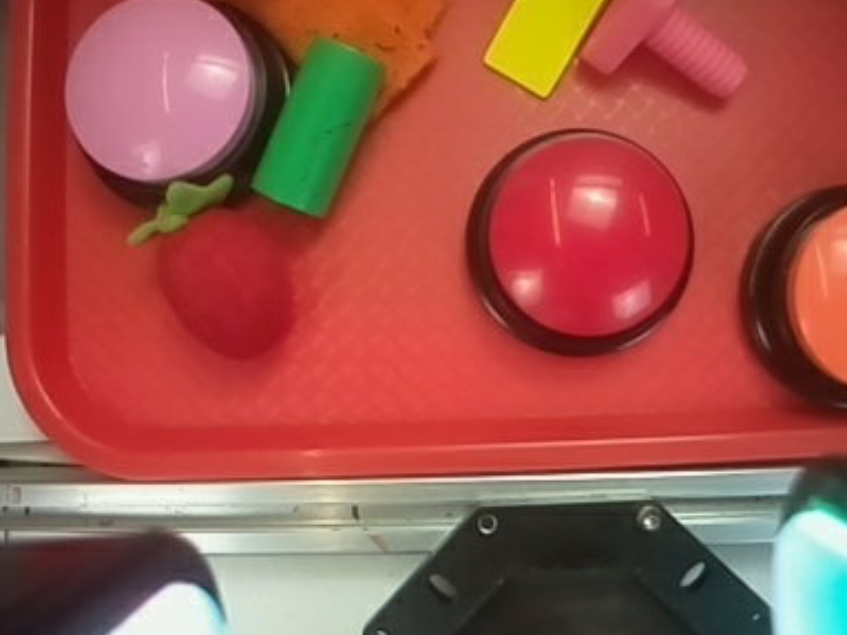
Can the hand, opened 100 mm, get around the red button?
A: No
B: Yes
B: Yes
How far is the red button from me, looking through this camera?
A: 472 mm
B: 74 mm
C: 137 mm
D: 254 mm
D: 254 mm
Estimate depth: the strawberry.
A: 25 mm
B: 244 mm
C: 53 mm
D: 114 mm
B: 244 mm
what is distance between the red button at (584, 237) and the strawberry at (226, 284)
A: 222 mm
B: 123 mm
B: 123 mm
